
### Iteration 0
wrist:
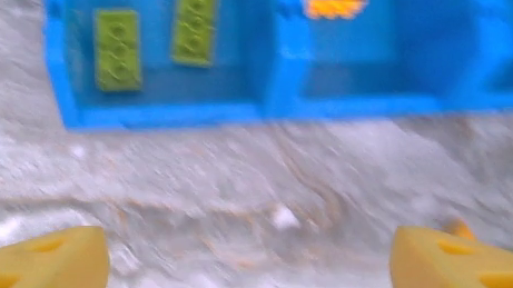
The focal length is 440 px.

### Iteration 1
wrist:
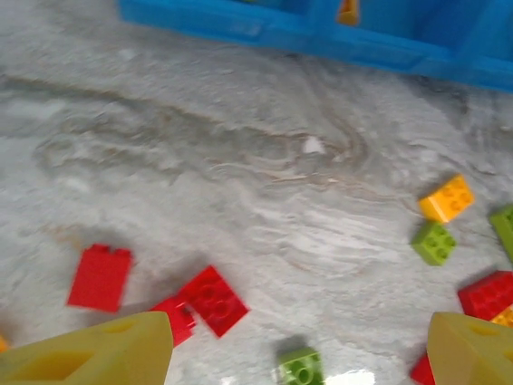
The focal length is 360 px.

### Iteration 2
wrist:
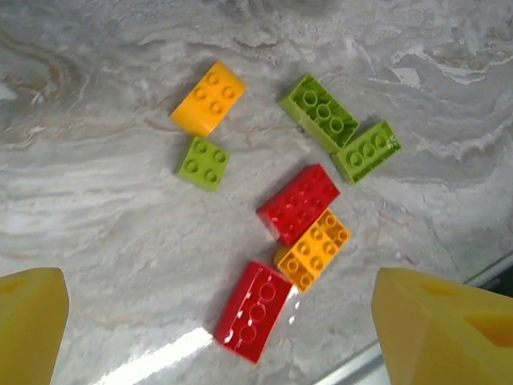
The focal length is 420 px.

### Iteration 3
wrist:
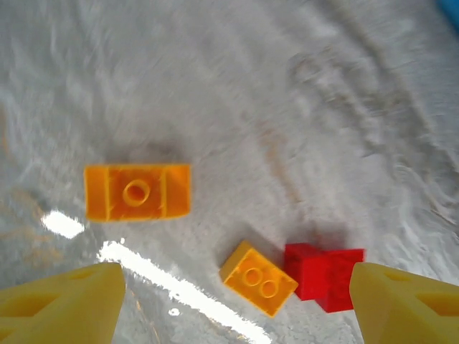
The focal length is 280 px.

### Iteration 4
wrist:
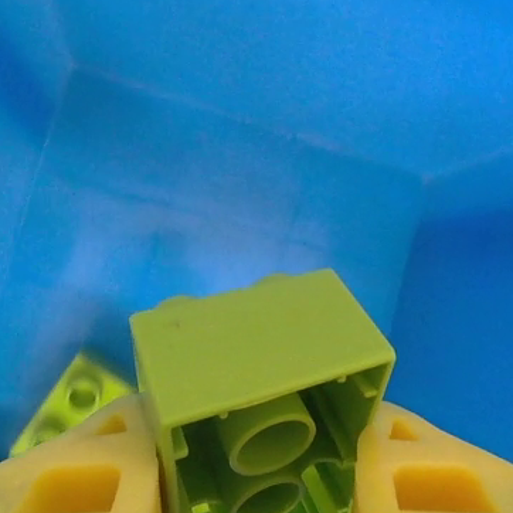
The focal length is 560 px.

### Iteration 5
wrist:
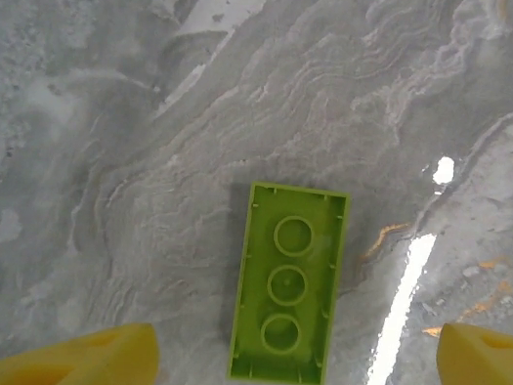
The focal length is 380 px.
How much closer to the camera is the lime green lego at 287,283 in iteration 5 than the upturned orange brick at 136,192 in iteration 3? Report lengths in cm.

3.4 centimeters.

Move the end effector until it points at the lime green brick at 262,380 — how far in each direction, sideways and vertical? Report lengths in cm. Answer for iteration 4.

Right 0.1 centimeters and up 2.5 centimeters.

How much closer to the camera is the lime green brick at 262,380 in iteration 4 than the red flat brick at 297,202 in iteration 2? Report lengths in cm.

25.7 centimeters.

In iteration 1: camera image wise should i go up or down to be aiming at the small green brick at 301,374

Down.

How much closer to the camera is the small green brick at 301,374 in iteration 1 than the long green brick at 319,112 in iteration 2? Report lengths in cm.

7.0 centimeters.

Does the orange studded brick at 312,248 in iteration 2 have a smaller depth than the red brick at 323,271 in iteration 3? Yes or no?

No.

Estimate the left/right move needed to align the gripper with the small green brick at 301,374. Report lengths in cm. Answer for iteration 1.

Right 0.3 centimeters.

